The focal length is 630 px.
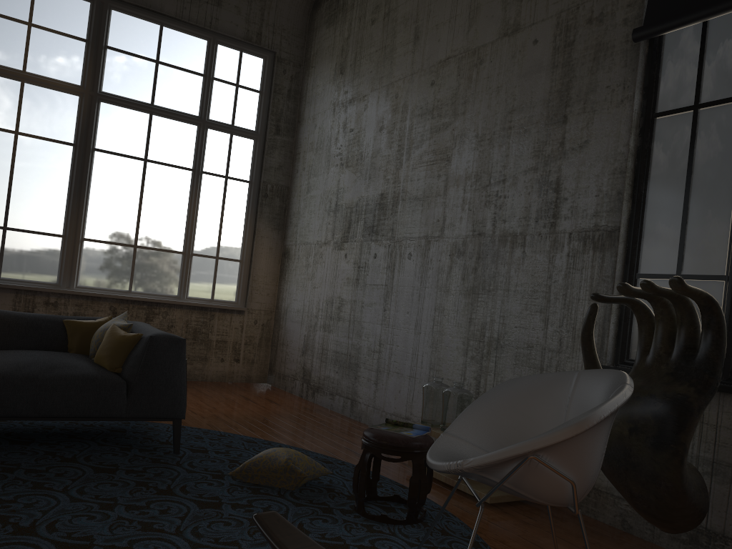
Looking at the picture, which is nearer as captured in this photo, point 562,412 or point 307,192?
point 562,412

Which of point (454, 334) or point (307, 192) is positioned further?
point (307, 192)

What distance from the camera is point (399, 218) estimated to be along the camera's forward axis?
6219 millimetres

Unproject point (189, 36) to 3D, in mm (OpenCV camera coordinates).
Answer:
(-2164, -3166, 7751)

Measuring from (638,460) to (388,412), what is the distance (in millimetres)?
3135

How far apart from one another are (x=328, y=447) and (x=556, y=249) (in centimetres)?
237

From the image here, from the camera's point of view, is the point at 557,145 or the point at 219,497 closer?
the point at 219,497

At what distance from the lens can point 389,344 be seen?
6.13m

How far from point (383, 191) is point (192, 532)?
13.9 ft

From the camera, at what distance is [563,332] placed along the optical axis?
438 cm

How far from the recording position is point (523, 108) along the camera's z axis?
16.2 ft

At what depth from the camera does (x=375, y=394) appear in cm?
625

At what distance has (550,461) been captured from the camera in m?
2.38

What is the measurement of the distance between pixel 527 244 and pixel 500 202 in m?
0.48

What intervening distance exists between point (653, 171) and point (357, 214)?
11.3ft

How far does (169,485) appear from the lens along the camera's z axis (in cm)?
372

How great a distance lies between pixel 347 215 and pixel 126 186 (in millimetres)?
2657

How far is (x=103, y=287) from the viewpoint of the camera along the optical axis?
737cm

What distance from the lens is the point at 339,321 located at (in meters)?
6.98

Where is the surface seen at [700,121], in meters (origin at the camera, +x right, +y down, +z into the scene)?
(2.02, -1.05, 3.81)

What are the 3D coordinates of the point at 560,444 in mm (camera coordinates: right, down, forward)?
(713, 548, 2326)

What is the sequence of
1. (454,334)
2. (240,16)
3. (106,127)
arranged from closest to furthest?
(454,334) < (106,127) < (240,16)

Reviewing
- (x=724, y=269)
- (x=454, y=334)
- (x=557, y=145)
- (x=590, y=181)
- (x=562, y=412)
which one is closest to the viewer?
(x=562, y=412)
